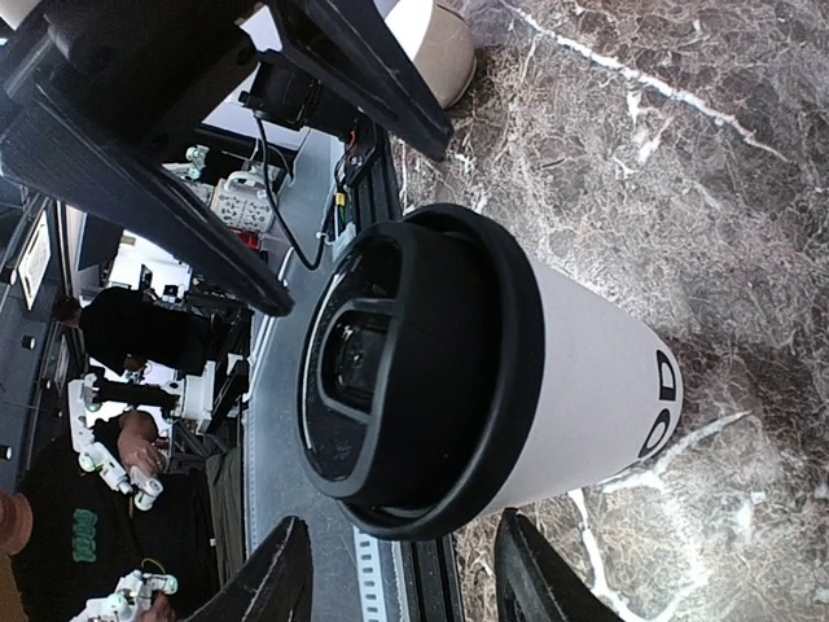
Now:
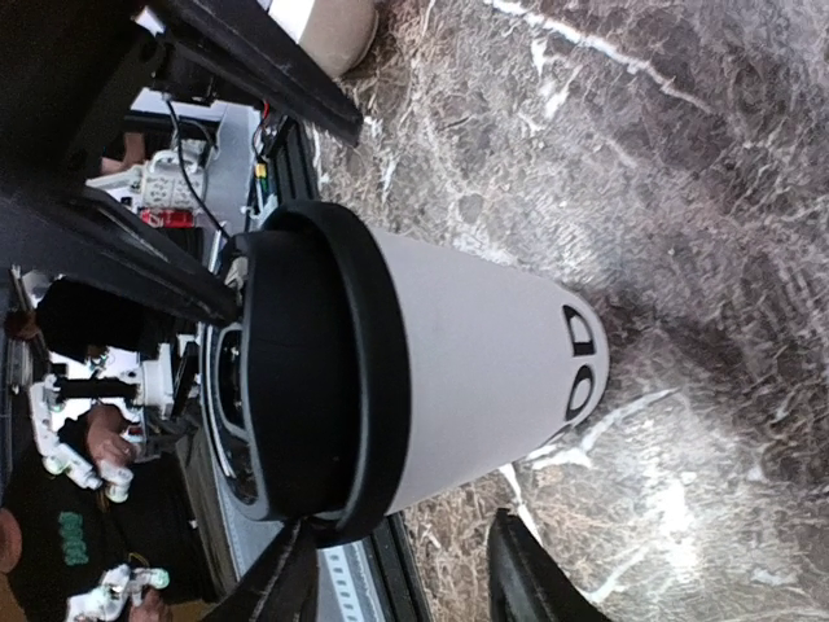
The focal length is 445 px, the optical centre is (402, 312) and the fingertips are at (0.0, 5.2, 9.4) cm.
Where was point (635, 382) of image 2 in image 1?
[712, 406]
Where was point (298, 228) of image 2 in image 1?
[442, 230]
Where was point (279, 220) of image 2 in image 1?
[423, 219]
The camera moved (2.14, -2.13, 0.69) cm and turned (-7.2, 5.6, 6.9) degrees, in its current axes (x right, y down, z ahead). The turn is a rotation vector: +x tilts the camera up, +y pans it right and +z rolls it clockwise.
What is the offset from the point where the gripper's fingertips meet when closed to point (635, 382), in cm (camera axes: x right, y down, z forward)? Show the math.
Same point in image 1: (712, 406)
Lens distortion: large, but it mostly cancels out here
Corrected for the turn = (712, 406) rotated by (7.2, -5.6, -6.9) degrees = (653, 313)
Disparity in y = 313 - 382 = -69 px
Pixels from centre = 313 - 312 = 1 px
Depth = (focal length * move down - pixels from centre * move ahead) / disparity = (445 * (-2.13) - 1 * 0.69) / (-69) = (-947.85 - 0.69) / (-69) = -948.54 / (-69) = 13.7 cm
Right of the camera ~ 8.0 cm
Down from the camera ~ 2.4 cm
From the fingertips = (right, down, depth) - fingertips = (8.0, 2.4, 13.7) - (0.0, 5.2, 9.4) = (8.0, -2.8, 4.3) cm
Would closing now pinch that exact spot? no
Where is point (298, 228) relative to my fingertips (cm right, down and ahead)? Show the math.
Same point in image 1: (442, 230)
Lens distortion: small
Corrected for the turn = (442, 230) rotated by (7.2, -5.6, -6.9) degrees = (385, 169)
Disparity in x = 385 - 298 = 87 px
Pixels from centre = 385 - 402 = -17 px
Depth = (focal length * move right - pixels from centre * move ahead) / disparity = (445 * 2.14 - (-17) * 0.69) / 87 = (952.3 - (-11.73)) / 87 = 964.03 / 87 = 11.1 cm
Right of the camera = (x - centre x) * depth / focal length = (298 - 402) * 11.1 / 445 = -2.6 cm
Down from the camera = (y - centre y) * depth / focal length = (228 - 312) * 11.1 / 445 = -2.1 cm
From the fingertips = (right, down, depth) - fingertips = (-2.6, -2.1, 11.1) - (0.0, 5.2, 9.4) = (-2.6, -7.3, 1.7) cm
Would closing now pinch that exact spot? no
